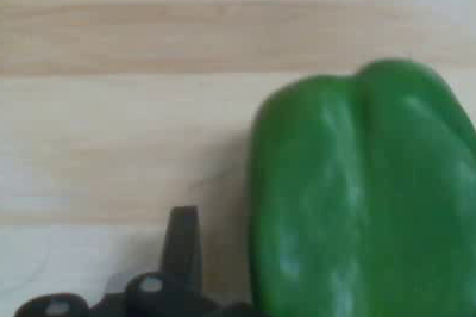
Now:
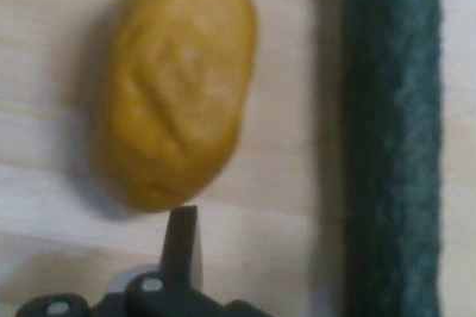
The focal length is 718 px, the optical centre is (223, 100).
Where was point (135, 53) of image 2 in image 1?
out of view
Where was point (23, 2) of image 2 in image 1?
out of view
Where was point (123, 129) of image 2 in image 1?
out of view
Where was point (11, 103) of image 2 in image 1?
out of view
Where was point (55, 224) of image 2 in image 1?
out of view
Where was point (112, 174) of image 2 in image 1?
out of view
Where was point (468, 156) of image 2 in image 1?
out of view
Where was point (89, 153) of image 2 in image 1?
out of view
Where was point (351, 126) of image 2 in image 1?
out of view
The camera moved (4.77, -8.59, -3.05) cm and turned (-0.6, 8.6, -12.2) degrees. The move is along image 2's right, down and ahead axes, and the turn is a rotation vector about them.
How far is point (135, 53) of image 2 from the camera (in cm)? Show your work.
Match in image 1: out of view, so can't triangulate
Estimated depth ~ 22.5 cm
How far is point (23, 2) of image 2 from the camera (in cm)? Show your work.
Match in image 1: out of view, so can't triangulate
Estimated depth ~ 27.8 cm
